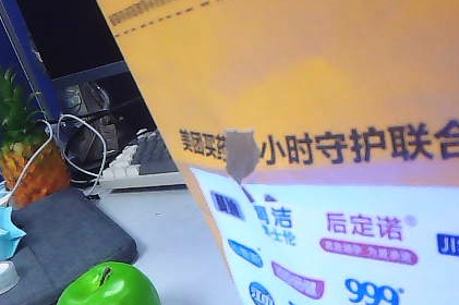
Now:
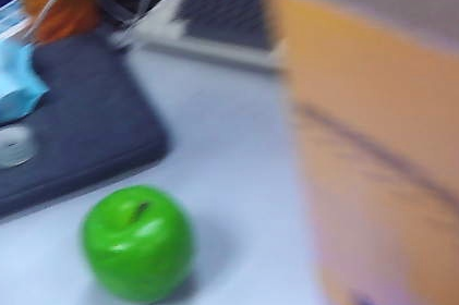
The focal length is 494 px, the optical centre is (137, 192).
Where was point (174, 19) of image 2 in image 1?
[131, 164]
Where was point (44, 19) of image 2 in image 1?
[22, 184]
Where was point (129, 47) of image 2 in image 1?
[97, 195]
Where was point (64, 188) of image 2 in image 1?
[47, 303]
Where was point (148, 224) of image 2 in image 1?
[113, 284]
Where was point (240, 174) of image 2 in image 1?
[200, 257]
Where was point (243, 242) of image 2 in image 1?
[209, 304]
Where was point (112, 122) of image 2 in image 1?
[85, 243]
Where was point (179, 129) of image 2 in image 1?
[145, 239]
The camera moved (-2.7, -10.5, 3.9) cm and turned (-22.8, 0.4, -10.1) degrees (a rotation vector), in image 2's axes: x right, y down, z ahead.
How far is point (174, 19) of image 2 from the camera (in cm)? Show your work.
Match in image 1: (131, 164)
Lens distortion: small
Without the rotation = (131, 164) rotated by (22.8, -0.4, 10.1) degrees = (151, -49)
Disparity in y = -49 - 19 = -68 px
Pixels from centre = -49 - 192 = -241 px
Depth = (focal length * move down - pixels from centre * move ahead) / disparity = (494 * (-10.5) - (-241) * 3.9) / (-68) = (-5187 - (-939.9)) / (-68) = -4247.1 / (-68) = 62.5 cm
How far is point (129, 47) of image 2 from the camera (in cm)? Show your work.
Match in image 1: (97, 195)
Lens distortion: small
Without the rotation = (97, 195) rotated by (22.8, -0.4, 10.1) degrees = (109, -19)
Disparity in y = -19 - 47 = -66 px
Pixels from centre = -19 - 192 = -211 px
Depth = (focal length * move down - pixels from centre * move ahead) / disparity = (494 * (-10.5) - (-211) * 3.9) / (-66) = (-5187 - (-822.9)) / (-66) = -4364.1 / (-66) = 66.1 cm
